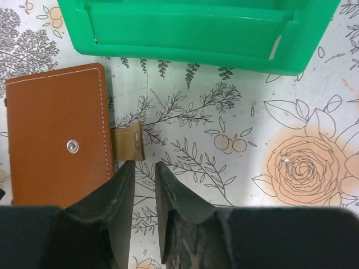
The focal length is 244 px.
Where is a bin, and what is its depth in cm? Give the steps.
Pixel: (187, 31)
Opposite edges: (70, 38), (320, 38)
Size in pixels = 320 − 70 = 250 px
True size ≈ 11.8 cm
Distance from the camera = focal length × true size / size in pixels = 244 × 11.8 / 250 = 11.5 cm
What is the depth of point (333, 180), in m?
0.133
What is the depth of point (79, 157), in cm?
15.6
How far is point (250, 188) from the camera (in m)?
0.144
